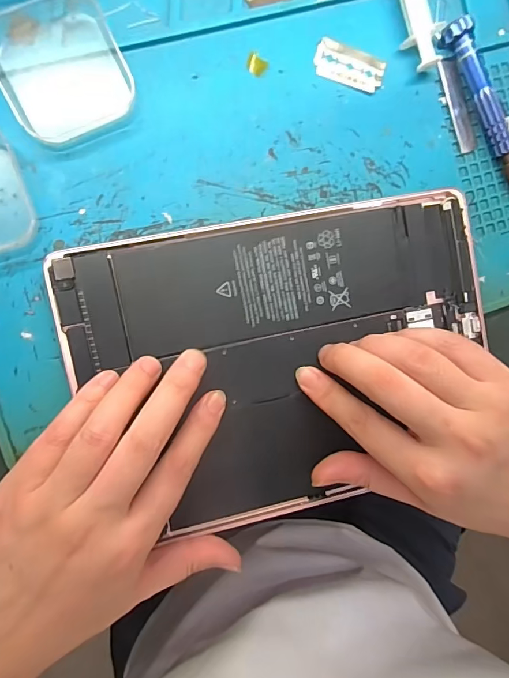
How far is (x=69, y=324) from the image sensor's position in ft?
0.755

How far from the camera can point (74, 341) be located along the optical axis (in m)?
0.231

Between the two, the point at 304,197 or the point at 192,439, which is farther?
the point at 304,197

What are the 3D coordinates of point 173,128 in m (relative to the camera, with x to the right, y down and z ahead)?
(-0.047, -0.121, 0.243)

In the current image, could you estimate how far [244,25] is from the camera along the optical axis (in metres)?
0.244

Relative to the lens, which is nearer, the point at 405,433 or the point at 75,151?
the point at 405,433

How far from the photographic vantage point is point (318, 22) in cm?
25.0

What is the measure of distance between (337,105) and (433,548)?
507 mm

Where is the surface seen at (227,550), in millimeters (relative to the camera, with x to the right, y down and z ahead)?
(-15, 121, 241)

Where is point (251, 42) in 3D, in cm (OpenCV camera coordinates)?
(-0.2, -17.2, 24.5)

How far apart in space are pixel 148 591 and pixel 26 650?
58mm

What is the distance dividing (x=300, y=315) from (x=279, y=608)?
0.717ft

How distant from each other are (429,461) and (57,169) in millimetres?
248

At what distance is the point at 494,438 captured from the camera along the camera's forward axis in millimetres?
198

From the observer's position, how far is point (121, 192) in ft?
0.787

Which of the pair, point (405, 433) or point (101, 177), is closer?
point (405, 433)

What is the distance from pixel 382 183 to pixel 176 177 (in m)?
0.126

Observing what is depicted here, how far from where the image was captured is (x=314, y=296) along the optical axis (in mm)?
252

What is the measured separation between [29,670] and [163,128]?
284 millimetres

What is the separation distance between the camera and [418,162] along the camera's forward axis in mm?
264

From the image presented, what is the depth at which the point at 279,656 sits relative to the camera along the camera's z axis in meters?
0.277
